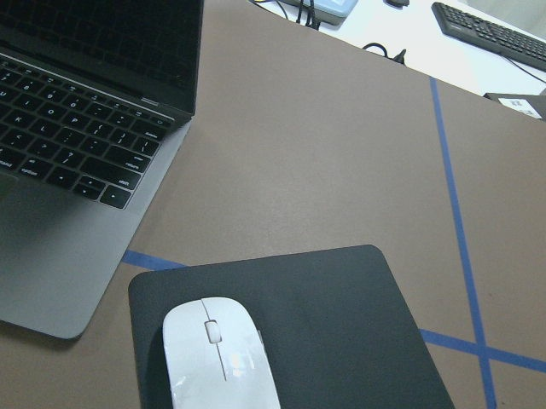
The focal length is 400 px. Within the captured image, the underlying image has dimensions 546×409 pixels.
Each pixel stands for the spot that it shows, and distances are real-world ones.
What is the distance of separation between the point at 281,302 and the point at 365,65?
36.9 cm

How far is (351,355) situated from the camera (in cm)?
28.1

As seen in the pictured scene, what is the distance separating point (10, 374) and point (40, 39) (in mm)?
254

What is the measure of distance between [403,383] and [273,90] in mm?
307

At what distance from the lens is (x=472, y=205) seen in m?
0.42

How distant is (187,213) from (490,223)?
0.32 m

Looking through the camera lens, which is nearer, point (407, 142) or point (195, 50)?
point (195, 50)

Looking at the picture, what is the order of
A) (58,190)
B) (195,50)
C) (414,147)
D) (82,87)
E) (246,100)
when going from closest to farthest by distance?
(58,190) < (195,50) < (82,87) < (246,100) < (414,147)

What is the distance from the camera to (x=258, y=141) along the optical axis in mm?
377

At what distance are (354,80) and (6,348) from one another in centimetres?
44.1

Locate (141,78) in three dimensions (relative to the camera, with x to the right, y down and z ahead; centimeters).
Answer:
(-11.1, -10.7, 33.3)

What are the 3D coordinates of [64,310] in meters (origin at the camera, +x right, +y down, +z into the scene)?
(-0.123, 0.062, 0.233)

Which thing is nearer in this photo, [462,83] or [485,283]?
[485,283]

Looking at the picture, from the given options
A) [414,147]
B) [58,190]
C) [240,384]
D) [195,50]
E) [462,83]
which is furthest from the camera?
[462,83]

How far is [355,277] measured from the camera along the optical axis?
0.32 meters

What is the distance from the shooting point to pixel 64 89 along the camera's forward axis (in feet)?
1.08

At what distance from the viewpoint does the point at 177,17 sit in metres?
0.28

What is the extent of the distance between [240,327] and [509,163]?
0.43m

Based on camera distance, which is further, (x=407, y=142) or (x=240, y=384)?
(x=407, y=142)

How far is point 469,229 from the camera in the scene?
15.78 inches

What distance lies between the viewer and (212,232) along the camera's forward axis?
0.998ft

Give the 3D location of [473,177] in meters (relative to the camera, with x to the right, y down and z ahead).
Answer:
(0.231, -0.033, 0.456)

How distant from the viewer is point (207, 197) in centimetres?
32.2
